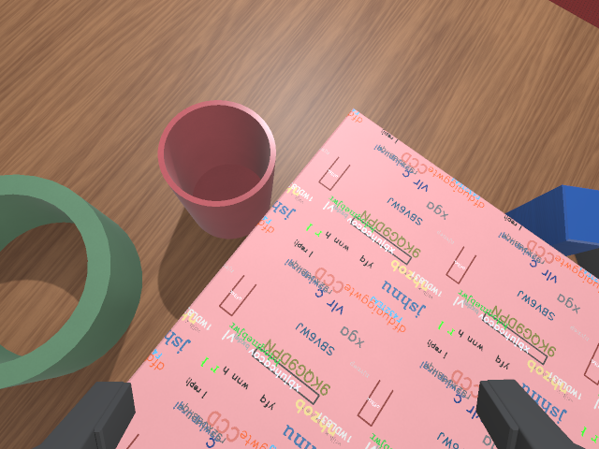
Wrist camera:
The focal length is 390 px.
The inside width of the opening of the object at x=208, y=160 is 0.048m.
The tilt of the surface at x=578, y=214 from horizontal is 0 deg.
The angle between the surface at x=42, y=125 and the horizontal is 0 deg.
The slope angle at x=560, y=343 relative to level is 0 deg.
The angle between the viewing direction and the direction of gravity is 16 deg.
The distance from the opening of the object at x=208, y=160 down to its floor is 0.063m.
